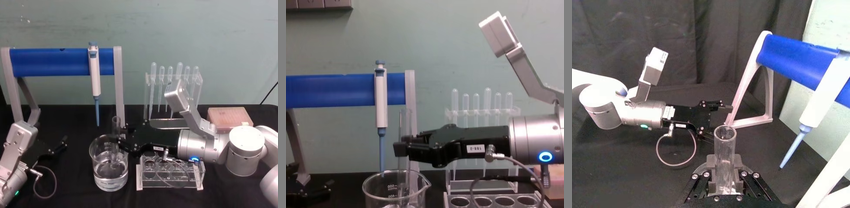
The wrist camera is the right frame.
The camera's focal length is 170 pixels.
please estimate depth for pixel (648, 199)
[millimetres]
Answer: Close to 318 millimetres.
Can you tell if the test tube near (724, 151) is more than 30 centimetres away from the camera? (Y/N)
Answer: N.
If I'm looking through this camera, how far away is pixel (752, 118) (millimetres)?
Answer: It's roughly 547 millimetres from the lens.
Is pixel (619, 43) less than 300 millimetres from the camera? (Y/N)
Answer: N.
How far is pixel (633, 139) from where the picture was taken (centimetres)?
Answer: Close to 45.2 centimetres.
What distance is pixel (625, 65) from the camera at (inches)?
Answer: It's roughly 27.4 inches from the lens.
